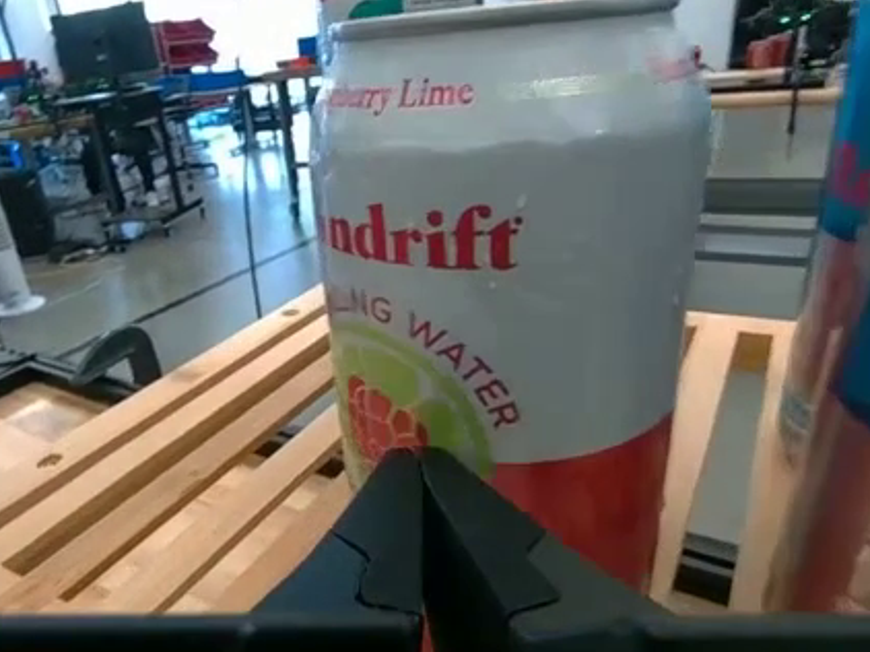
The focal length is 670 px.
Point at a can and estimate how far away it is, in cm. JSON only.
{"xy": [510, 151], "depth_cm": 8.9}
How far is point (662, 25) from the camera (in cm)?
9.4
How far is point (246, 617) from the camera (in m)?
0.035
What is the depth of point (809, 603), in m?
0.126
